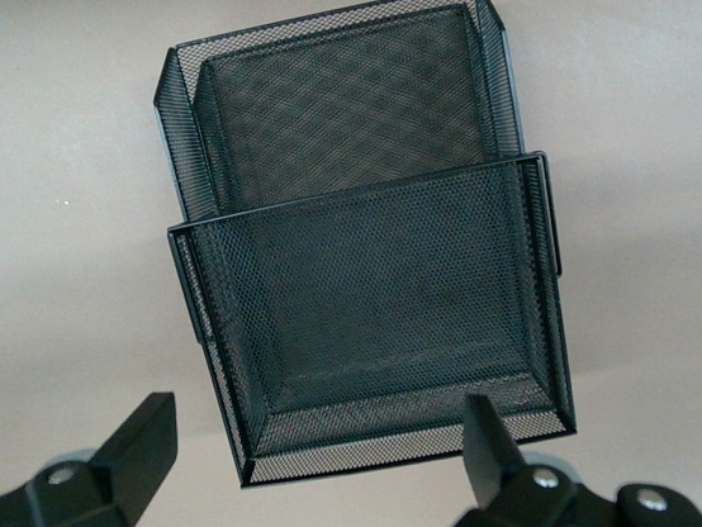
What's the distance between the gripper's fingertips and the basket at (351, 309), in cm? The gap from the gripper tips to the basket at (351, 309) is around 32.2 cm.
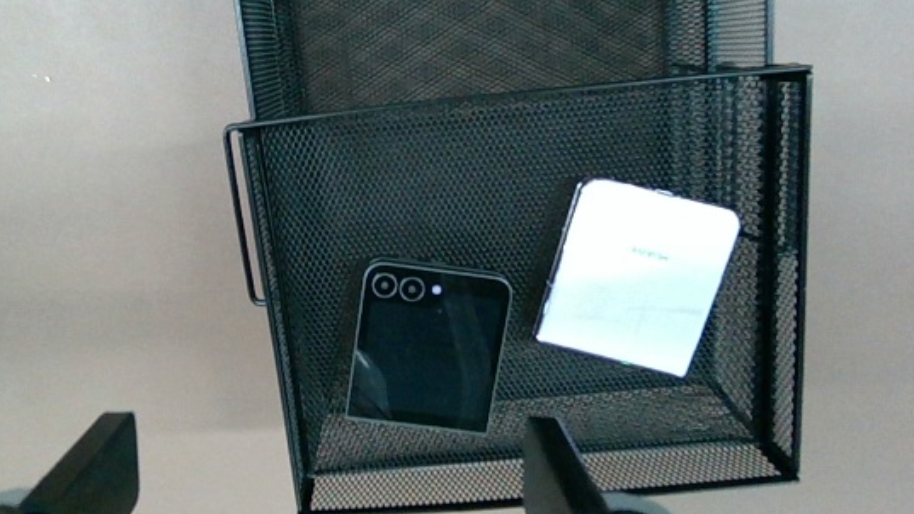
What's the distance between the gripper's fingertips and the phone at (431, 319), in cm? The gap from the gripper tips to the phone at (431, 319) is around 15.5 cm.
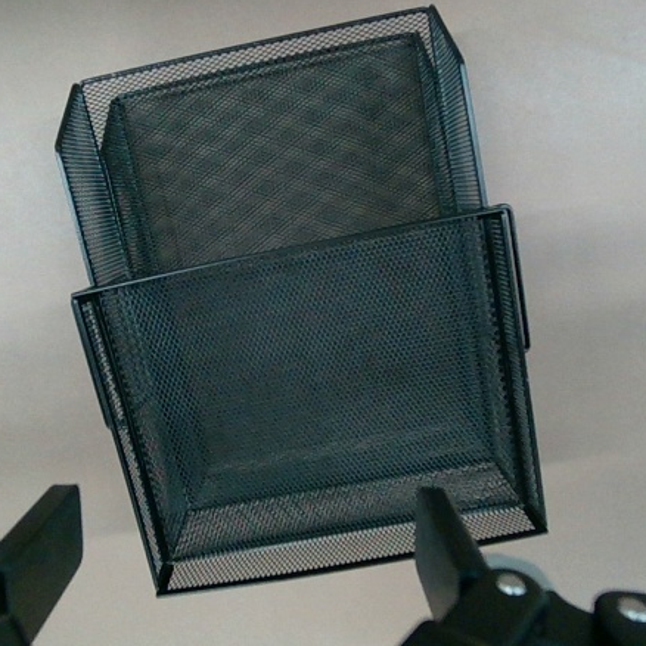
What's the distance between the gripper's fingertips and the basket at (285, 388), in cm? The gap from the gripper tips to the basket at (285, 388) is around 32.2 cm.
